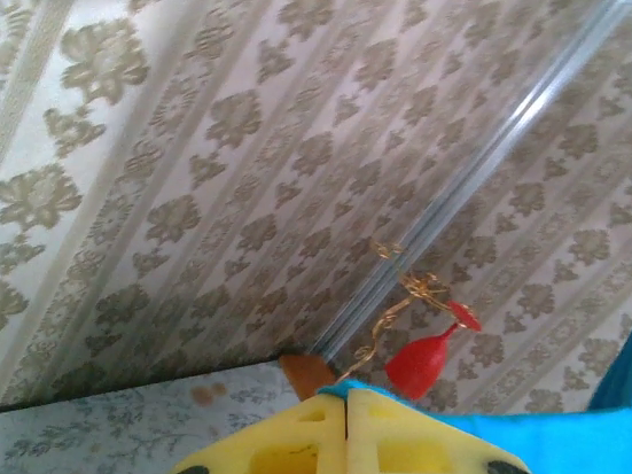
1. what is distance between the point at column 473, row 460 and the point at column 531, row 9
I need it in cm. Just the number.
77.1
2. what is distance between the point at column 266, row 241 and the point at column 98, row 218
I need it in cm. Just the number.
25.1
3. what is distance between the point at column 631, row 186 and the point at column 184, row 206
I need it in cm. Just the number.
73.6
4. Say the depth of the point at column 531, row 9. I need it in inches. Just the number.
26.1
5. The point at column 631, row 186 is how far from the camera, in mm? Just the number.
745
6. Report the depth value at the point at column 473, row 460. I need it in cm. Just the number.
6.1
